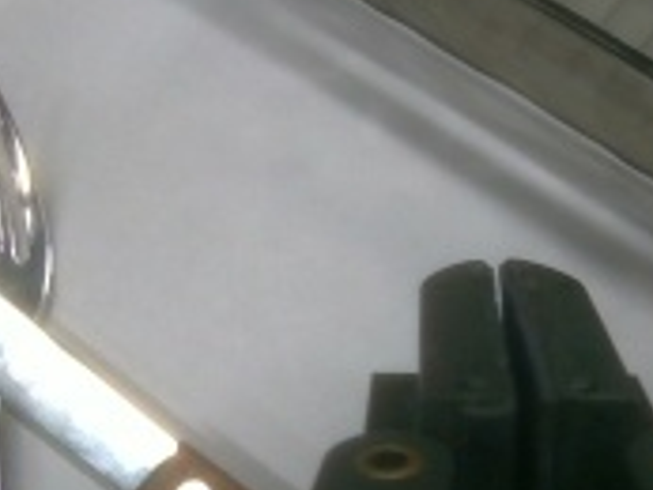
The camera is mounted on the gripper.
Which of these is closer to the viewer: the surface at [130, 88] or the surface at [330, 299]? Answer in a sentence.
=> Pretty sure it's the surface at [330, 299].
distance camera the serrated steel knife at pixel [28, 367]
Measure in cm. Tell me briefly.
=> Maybe 16 cm.
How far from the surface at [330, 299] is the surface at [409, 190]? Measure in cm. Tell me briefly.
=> Roughly 3 cm in a straight line.
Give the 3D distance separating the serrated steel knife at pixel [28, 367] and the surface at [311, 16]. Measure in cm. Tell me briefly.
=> Straight line: 9 cm.
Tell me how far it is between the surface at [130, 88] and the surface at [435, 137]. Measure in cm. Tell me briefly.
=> Best guess: 7 cm.
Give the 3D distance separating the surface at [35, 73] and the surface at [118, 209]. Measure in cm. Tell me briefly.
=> Roughly 4 cm in a straight line.
